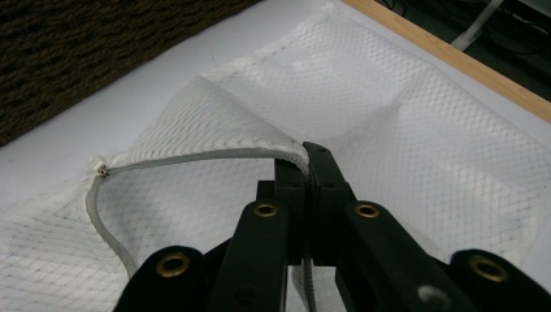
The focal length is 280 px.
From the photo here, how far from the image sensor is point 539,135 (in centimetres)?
25.9

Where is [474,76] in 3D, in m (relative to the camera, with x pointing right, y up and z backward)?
(0.223, 0.089, -0.312)

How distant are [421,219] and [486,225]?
5.0 cm

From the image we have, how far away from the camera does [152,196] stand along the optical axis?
0.199 meters

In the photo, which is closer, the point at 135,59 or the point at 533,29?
the point at 135,59

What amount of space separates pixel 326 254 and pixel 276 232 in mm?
25

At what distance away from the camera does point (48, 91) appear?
206 millimetres

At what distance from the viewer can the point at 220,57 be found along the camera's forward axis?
27.2 centimetres

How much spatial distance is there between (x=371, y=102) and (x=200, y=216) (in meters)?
0.177

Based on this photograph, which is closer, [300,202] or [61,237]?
[300,202]

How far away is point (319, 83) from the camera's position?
0.262m

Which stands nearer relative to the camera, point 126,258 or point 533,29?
point 126,258

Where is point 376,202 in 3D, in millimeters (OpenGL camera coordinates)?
(76, -35, -211)

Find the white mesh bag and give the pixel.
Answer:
(422, 130)

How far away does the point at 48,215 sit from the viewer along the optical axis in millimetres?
178

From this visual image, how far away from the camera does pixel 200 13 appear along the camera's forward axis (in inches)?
10.53

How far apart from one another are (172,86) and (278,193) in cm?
20.4

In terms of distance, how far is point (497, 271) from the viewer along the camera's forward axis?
2.28 inches
